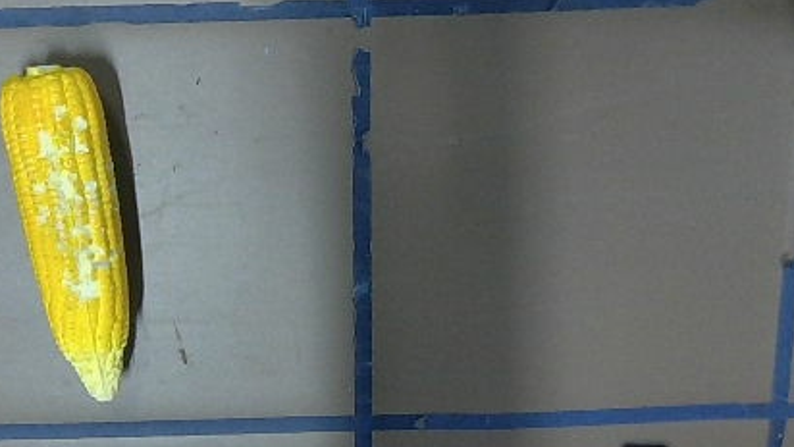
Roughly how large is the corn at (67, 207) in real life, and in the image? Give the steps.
Physical size ≈ 18.6 cm
Endpoints: (43, 65), (101, 399)
Size in the image = √((101 − 43)² + (399 − 65)²) = 339 px
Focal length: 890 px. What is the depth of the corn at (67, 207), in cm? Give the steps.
Depth = focal length × physical size / size in the image = 890 × 18.6 / 339 = 48.8 cm
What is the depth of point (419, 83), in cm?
47.6
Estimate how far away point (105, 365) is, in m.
0.486
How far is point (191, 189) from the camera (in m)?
0.491
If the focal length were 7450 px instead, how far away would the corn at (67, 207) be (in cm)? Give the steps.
Depth = focal length × physical size / size in the image = 7450 × 18.6 / 339 = 408.8 cm
